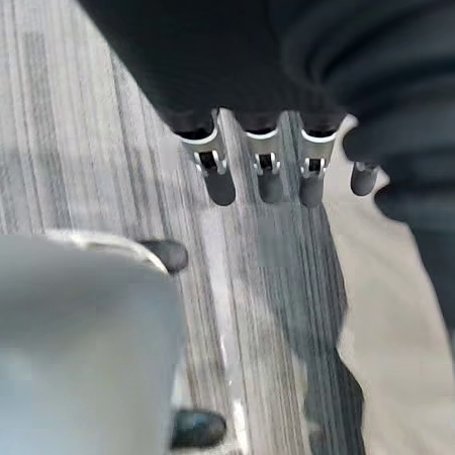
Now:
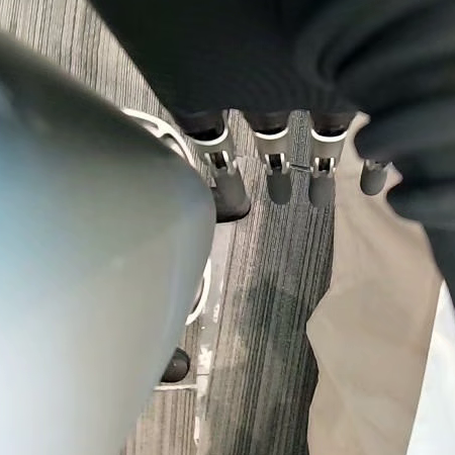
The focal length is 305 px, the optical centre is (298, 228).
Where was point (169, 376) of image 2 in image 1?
[204, 441]
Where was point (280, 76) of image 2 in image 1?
on the gripper
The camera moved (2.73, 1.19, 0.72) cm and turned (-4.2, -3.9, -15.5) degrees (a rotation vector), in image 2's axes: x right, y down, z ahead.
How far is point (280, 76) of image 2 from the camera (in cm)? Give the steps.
Match in image 1: it moves with the camera, so can't triangulate
Estimated depth ≈ 7.0 cm
